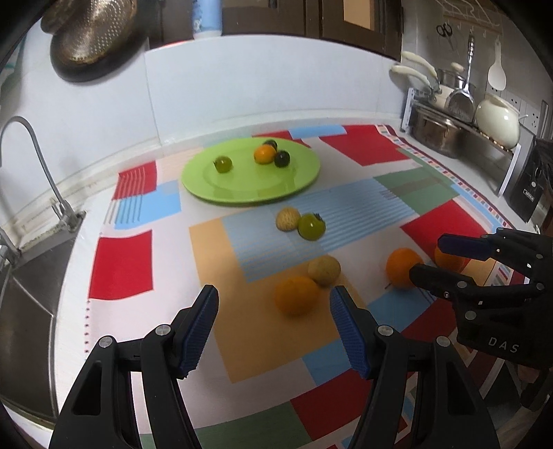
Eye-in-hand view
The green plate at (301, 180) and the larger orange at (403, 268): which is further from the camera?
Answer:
the green plate
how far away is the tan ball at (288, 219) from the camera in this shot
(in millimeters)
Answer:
221 mm
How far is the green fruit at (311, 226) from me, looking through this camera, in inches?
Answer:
8.2 in
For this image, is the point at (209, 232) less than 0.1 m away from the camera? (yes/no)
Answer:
no
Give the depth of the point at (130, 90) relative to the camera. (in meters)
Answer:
0.254 m
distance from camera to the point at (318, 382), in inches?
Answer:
4.9 in
